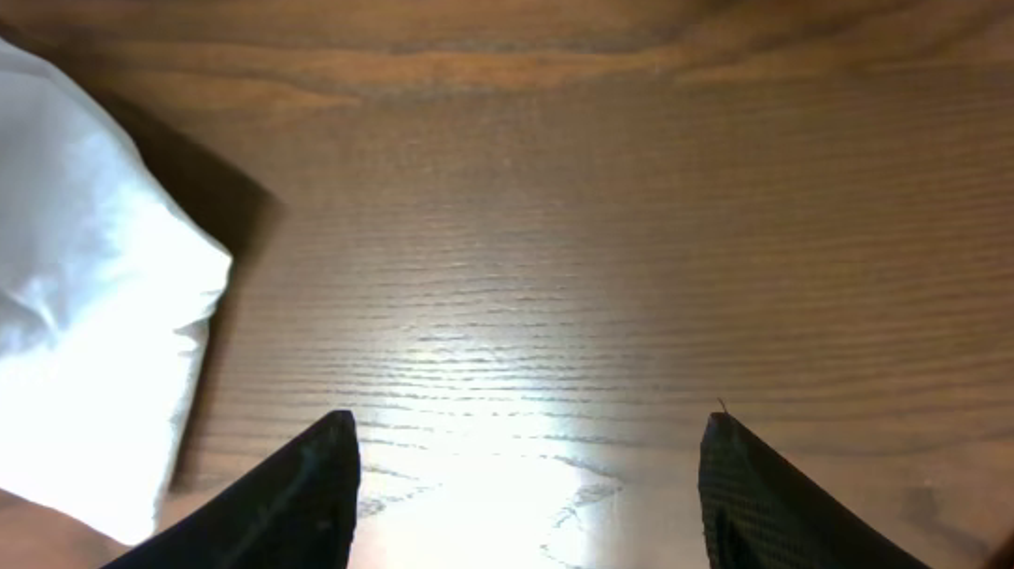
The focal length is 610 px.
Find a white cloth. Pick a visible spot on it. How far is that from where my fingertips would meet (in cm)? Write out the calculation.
Where the fingertips would meet: at (529, 460), depth ≈ 9.5 cm
White cloth: at (84, 275), depth ≈ 27.1 cm
Ahead = object depth - fingertip depth = 27.1 - 9.5 = 17.6 cm
Right of the fingertips ≈ -20.1 cm
Down from the fingertips ≈ -1.8 cm
Distance = √(ahead² + right² + down²) = √(17.6² + (-20.1)² + (-1.8)²) = 26.8 cm
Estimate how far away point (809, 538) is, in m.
0.060
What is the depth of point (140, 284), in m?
0.272
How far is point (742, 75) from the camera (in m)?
0.253
